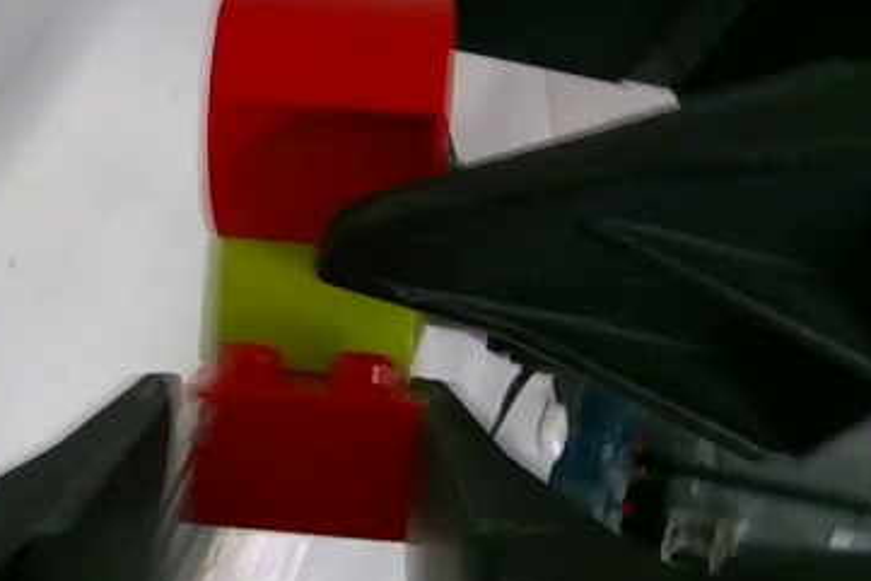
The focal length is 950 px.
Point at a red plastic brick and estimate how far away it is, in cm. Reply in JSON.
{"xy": [331, 71], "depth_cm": 12.2}
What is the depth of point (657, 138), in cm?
11.2
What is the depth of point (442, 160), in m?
0.13
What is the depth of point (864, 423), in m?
0.13
